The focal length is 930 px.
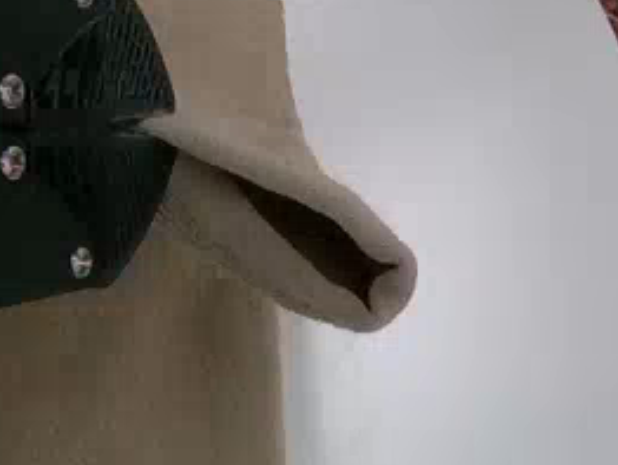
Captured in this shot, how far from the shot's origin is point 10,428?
0.339 metres

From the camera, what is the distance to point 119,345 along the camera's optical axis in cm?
37.6

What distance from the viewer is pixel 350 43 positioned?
605 millimetres

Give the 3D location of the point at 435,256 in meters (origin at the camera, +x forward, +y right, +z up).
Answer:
(0.522, 0.071, -0.013)

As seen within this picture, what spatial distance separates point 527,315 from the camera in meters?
0.531

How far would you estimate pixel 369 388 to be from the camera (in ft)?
1.457

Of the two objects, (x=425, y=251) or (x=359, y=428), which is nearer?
(x=359, y=428)

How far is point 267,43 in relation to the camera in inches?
20.53

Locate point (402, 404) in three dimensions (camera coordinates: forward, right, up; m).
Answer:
(0.447, 0.044, -0.080)

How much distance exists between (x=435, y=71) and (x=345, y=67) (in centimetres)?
8.1

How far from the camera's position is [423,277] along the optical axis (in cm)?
50.7

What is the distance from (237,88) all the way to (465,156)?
0.579 feet

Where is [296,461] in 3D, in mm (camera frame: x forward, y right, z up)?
(402, -4, -93)

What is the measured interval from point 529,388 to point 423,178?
14.0cm

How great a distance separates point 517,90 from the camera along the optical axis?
678 mm

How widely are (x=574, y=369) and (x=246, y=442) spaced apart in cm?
22.5

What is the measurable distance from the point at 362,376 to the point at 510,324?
11.5 centimetres

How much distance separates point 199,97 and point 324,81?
119 millimetres

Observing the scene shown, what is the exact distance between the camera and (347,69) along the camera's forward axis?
585 mm
